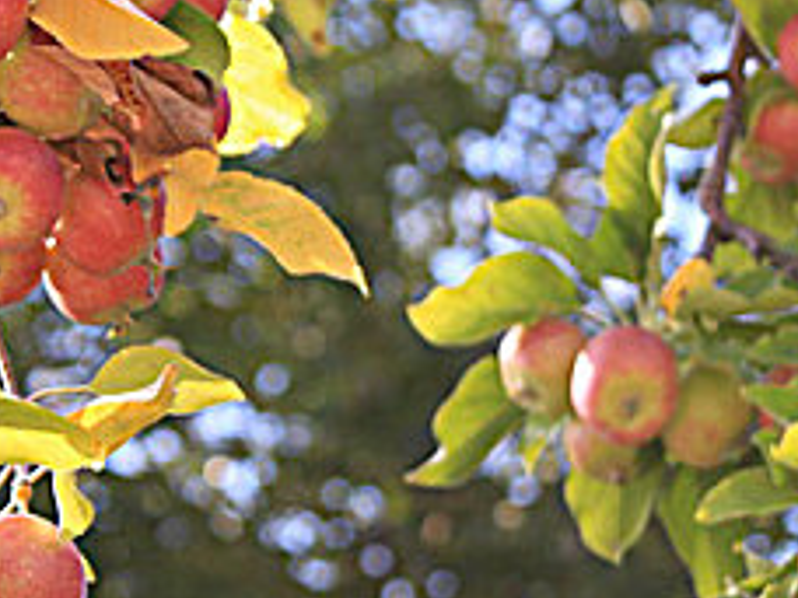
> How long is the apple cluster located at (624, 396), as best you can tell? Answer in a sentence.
The estimate for the length of the apple cluster located at (624, 396) is 0.14 m.
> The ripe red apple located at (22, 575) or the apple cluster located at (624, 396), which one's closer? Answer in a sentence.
Of the two, the apple cluster located at (624, 396) and the ripe red apple located at (22, 575), the one nearest the camera is the ripe red apple.
